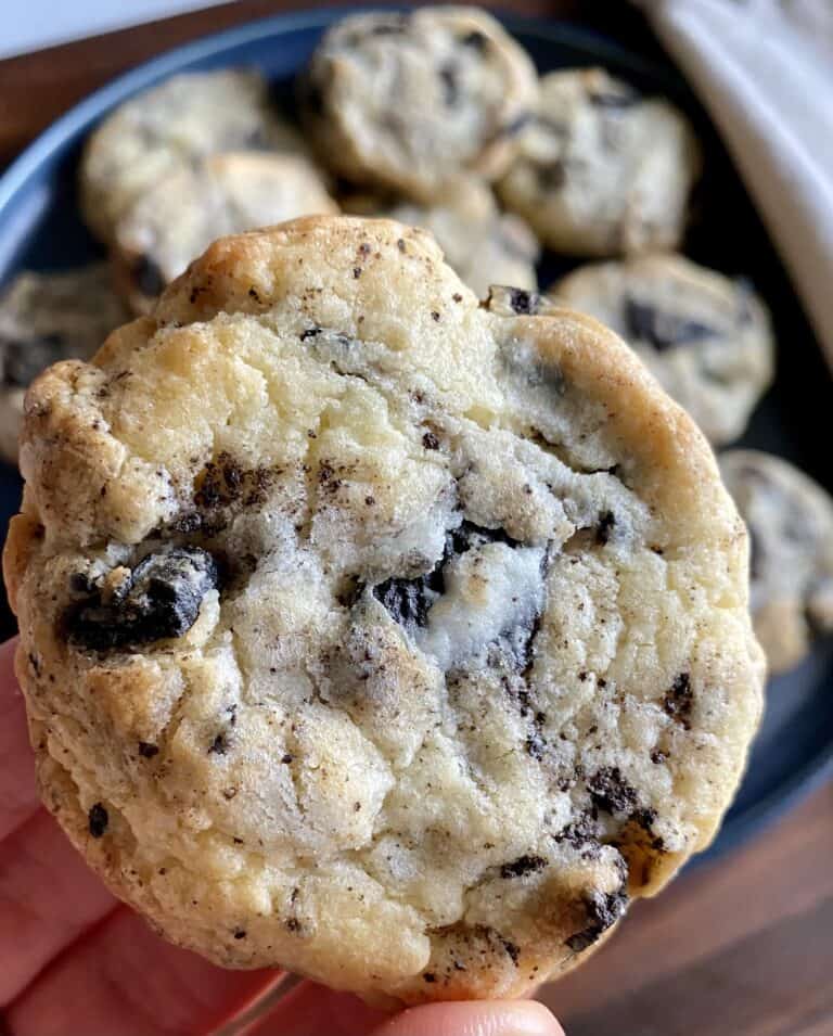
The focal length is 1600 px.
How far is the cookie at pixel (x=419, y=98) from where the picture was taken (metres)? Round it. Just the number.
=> 0.50
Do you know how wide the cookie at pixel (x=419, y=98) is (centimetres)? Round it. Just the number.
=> 7
